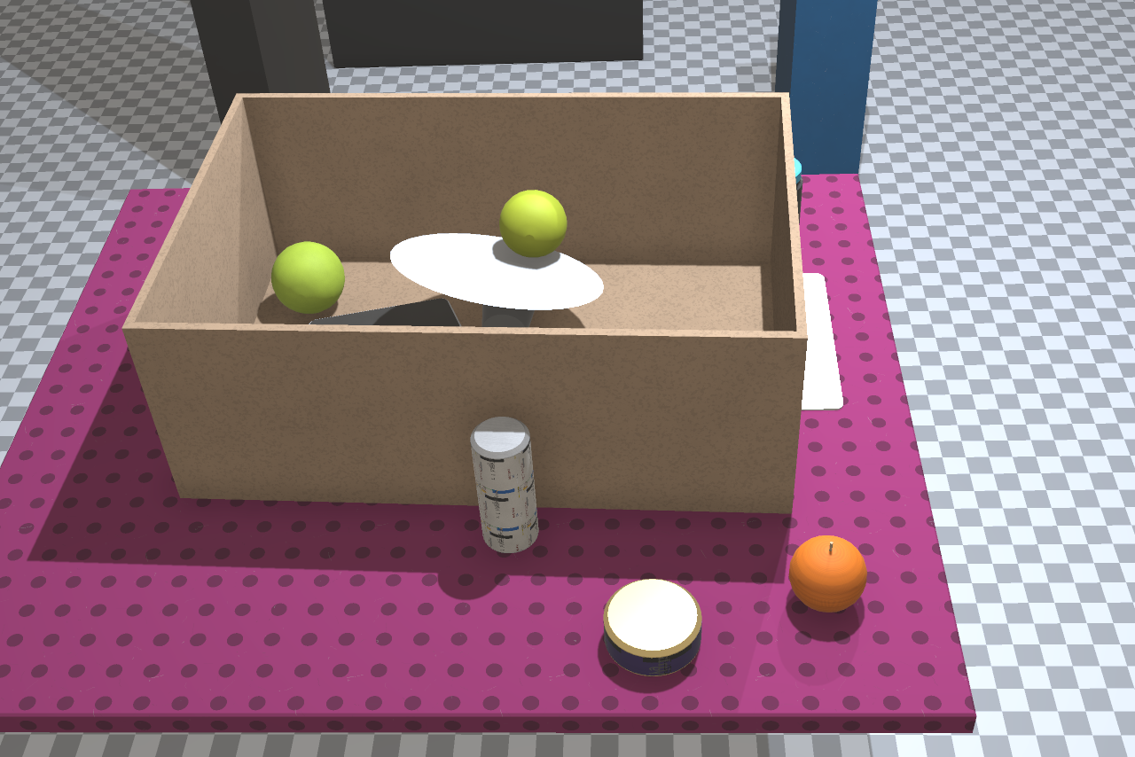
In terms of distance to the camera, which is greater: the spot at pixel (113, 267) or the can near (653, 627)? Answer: spot at pixel (113, 267)
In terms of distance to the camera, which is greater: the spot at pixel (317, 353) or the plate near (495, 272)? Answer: plate near (495, 272)
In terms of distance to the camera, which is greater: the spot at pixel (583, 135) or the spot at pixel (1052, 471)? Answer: spot at pixel (1052, 471)
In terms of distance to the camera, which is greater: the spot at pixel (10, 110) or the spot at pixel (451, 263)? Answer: spot at pixel (10, 110)
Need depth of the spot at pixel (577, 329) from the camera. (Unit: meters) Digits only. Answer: 1.19
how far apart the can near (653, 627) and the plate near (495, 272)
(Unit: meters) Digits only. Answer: 0.46
